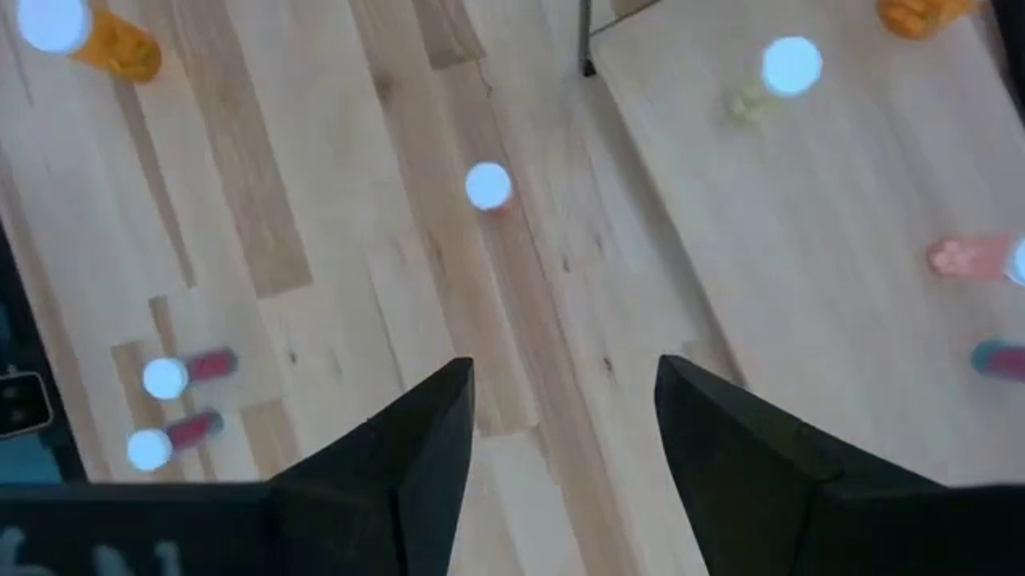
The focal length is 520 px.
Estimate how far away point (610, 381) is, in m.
0.37
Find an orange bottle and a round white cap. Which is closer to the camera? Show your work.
Orange bottle: at (72, 29), depth ≈ 32.3 cm
Round white cap: at (791, 56), depth ≈ 24.4 cm
Comparison: 24.4 < 32.3
Closer to the camera: round white cap
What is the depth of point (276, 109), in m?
0.38
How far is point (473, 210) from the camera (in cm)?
37.1
